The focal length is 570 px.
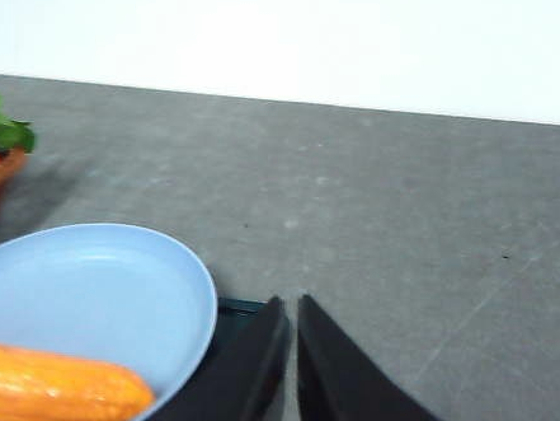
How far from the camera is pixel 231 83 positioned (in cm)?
74.6

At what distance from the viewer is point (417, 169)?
0.597 m

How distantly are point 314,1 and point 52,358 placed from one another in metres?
0.506

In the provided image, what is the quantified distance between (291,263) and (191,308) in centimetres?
10.0

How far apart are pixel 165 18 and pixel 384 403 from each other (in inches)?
27.93

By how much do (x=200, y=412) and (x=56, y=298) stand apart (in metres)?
0.370

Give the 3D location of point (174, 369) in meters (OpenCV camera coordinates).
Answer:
(-0.065, 0.098, 0.364)

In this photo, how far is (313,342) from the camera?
98mm

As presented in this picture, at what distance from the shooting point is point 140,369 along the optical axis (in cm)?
37.0

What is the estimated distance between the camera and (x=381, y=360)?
38.6 cm

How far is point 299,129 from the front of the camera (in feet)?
2.218

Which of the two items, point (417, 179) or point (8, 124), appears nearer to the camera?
point (8, 124)

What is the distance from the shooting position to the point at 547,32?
2.098 feet

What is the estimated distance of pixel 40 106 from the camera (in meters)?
0.715

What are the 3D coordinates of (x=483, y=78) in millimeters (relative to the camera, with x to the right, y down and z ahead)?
(245, -159, 680)

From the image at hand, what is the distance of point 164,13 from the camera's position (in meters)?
0.713

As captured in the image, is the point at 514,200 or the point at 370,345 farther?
the point at 514,200

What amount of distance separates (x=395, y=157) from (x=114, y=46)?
400 millimetres

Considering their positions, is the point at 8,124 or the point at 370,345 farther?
the point at 8,124

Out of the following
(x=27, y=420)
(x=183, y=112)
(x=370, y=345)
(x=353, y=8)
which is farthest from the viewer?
(x=183, y=112)

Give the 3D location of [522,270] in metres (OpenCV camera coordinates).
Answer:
(0.195, 0.048, 0.463)

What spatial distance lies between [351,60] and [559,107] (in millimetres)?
256

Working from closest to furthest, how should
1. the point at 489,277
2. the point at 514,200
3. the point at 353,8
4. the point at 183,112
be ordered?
the point at 489,277 → the point at 514,200 → the point at 353,8 → the point at 183,112
